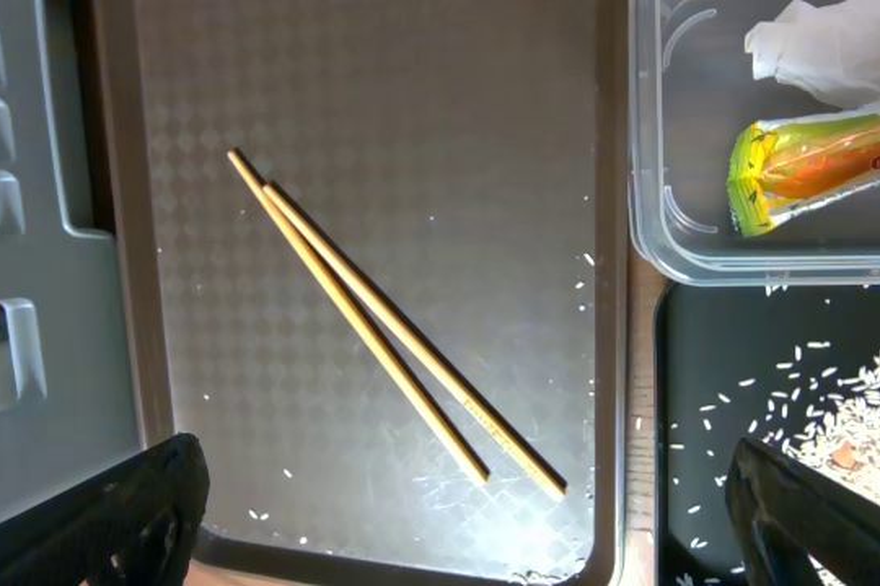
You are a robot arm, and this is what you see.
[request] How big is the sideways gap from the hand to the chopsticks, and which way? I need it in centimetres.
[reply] From here, 4.5 cm left.
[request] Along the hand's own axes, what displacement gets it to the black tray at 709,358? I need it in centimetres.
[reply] It's 12.2 cm right, 6.7 cm down and 15.0 cm forward.
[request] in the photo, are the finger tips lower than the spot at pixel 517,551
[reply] No.
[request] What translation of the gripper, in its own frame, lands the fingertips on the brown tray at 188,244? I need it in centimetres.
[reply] In the end effector's frame, the offset from the fingertips to the brown tray at 188,244 is 17.2 cm left, 4.0 cm down and 23.9 cm forward.
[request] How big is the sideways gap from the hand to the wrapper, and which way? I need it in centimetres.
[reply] From here, 16.1 cm right.
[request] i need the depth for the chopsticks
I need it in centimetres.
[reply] Around 30.3 cm.
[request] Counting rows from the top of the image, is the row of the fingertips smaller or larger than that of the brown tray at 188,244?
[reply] The row number is larger for the fingertips.
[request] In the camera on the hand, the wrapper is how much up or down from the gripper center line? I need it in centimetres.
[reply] Around 3.0 cm up, I think.
